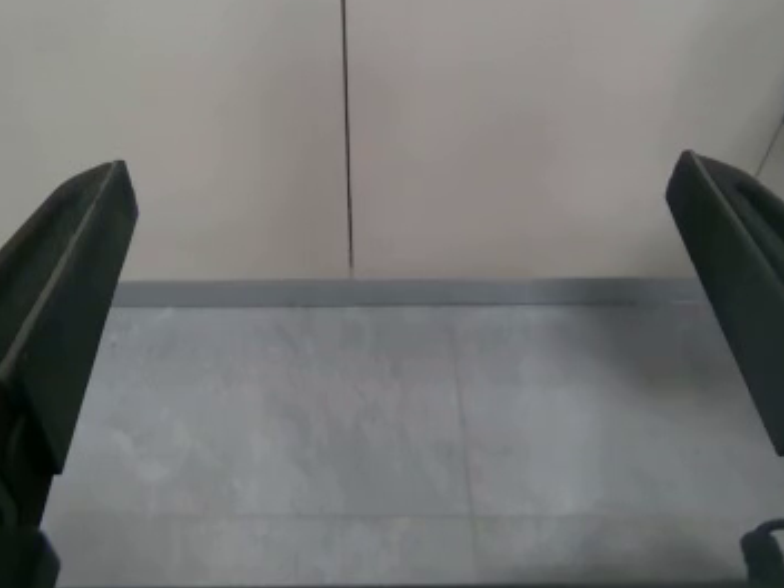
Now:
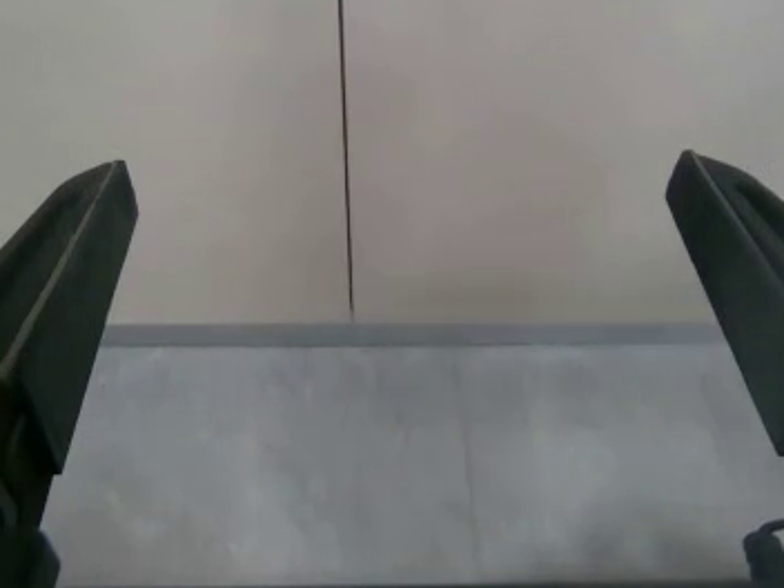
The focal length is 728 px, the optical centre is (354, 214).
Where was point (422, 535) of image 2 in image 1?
[418, 480]
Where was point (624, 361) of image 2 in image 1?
[611, 323]
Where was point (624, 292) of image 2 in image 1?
[609, 251]
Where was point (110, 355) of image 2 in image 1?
[121, 317]
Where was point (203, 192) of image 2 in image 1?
[213, 149]
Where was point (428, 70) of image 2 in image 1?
[423, 30]
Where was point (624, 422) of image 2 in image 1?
[611, 377]
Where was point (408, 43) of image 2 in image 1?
[405, 4]
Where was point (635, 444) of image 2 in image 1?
[621, 398]
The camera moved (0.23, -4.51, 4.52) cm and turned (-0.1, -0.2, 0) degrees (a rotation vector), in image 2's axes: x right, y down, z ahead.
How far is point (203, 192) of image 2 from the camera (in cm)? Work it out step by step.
Match in image 1: (213, 149)
Lens distortion: small
Corrected for the turn = (213, 149) rotated by (0.1, 0.2, 0) degrees = (216, 148)
Disparity in y = 148 - 192 = -44 px
Pixels from centre = 148 - 214 = -66 px
Depth = (focal length * move down - pixels from centre * move ahead) / disparity = (728 * (-4.51) - (-66) * 4.52) / (-44) = (-3283.28 - (-298.32)) / (-44) = -2984.96 / (-44) = 67.8 cm
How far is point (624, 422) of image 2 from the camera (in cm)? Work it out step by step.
Match in image 1: (611, 377)
Lens distortion: small
Corrected for the turn = (611, 377) rotated by (0.1, 0.2, 0) degrees = (614, 376)
Disparity in y = 376 - 422 = -46 px
Pixels from centre = 376 - 214 = 162 px
Depth = (focal length * move down - pixels from centre * move ahead) / disparity = (728 * (-4.51) - 162 * 4.52) / (-46) = (-3283.28 - 732.24) / (-46) = -4015.52 / (-46) = 87.3 cm
